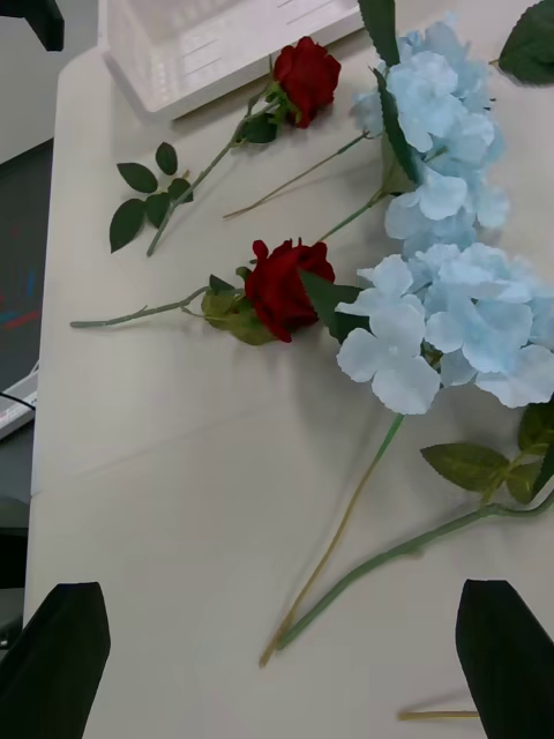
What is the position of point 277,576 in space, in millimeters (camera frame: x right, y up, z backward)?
(5, -146, -321)

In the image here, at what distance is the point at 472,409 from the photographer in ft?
1.075

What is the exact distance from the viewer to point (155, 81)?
695mm

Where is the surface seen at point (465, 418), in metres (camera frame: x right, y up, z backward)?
(0.140, -0.034, -0.326)

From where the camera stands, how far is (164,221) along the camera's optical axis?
21.63 inches

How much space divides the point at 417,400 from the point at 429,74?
0.824 feet

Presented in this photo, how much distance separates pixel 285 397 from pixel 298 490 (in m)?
0.079

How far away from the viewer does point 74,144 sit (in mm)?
730

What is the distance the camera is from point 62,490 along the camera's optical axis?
42.1 cm

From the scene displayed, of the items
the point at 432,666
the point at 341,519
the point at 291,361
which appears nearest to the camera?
the point at 432,666

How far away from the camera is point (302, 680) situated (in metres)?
0.287

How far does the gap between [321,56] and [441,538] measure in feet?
1.655

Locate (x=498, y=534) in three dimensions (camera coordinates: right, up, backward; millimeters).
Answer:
(145, -104, -287)

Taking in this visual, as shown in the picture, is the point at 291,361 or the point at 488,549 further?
the point at 291,361

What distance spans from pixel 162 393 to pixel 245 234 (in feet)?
0.637

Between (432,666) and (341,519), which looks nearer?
(432,666)

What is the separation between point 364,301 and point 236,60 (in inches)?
22.20

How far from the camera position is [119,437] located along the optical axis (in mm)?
426

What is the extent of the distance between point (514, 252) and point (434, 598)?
0.906 feet

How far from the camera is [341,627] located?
293 mm

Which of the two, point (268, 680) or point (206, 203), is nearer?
point (268, 680)

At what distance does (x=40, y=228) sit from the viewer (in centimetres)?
216.8

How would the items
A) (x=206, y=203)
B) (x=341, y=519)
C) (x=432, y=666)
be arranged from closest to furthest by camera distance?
(x=432, y=666), (x=341, y=519), (x=206, y=203)
